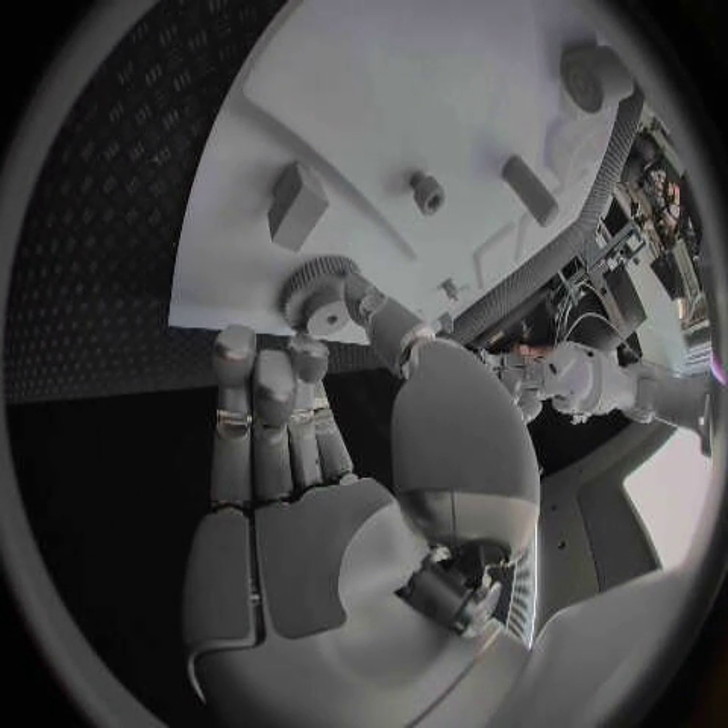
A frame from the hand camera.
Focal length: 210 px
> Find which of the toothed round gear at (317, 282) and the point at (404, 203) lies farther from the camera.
toothed round gear at (317, 282)
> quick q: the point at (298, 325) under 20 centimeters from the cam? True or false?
True.
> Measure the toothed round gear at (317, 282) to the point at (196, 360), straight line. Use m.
0.114
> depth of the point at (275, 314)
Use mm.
136
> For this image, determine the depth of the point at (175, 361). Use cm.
12.1
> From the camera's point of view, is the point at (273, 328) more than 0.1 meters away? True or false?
True.
